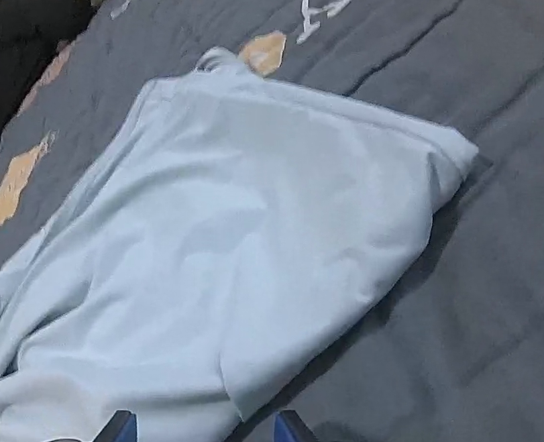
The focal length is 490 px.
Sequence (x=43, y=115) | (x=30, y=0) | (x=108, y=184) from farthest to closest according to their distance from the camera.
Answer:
(x=30, y=0), (x=43, y=115), (x=108, y=184)

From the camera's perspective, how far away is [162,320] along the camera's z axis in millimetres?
253

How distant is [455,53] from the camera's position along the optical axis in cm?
24.2

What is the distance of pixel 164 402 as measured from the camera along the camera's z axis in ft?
0.715

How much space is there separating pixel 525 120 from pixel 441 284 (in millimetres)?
81

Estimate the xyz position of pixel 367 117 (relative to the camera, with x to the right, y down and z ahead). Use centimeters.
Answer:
(4.5, -4.9, 22.6)

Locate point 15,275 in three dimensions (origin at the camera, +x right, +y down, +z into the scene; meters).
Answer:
(-0.204, 0.039, 0.360)

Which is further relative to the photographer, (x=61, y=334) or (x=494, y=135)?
(x=61, y=334)

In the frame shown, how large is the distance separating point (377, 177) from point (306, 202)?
3.9cm

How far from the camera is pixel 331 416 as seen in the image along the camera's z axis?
0.558 feet

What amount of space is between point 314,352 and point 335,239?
0.167ft

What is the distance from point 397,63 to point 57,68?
1.048 m

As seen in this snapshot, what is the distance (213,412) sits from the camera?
20.0 centimetres

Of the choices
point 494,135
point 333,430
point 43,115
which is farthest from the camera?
point 43,115

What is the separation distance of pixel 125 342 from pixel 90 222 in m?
0.114

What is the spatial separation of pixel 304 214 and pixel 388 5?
0.171 metres

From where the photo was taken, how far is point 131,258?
292 mm

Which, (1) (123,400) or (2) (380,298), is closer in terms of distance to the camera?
(2) (380,298)

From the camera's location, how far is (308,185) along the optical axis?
0.786 ft

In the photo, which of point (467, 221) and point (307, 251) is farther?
point (307, 251)

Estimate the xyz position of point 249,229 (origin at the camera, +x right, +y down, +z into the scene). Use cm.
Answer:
(-1.1, 0.4, 25.1)

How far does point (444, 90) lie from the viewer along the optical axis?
0.232 meters

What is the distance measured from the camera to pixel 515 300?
0.154 metres
